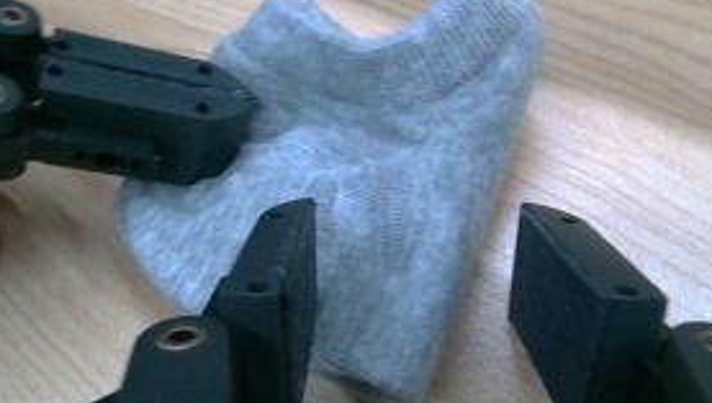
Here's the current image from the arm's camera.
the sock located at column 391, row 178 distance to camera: 9.6 centimeters
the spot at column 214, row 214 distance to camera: 10.2 centimeters
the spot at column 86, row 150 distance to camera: 11.0 centimeters
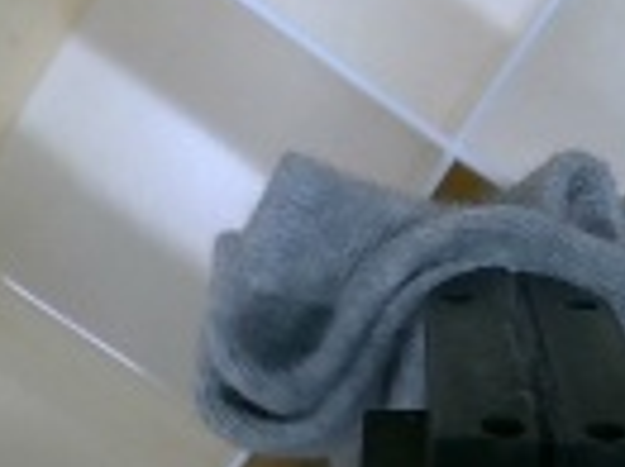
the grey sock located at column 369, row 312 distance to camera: 9.5 centimeters
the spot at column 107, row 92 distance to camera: 16.5 centimeters
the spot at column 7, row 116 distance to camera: 16.3 centimeters
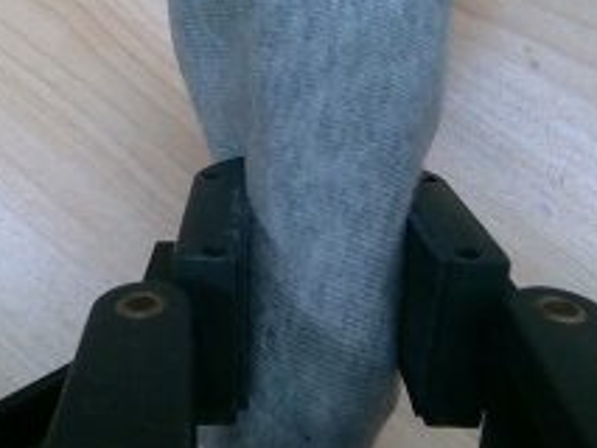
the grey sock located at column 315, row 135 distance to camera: 8.2 centimeters
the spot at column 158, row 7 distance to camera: 17.1 centimeters
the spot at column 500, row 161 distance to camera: 17.3 centimeters
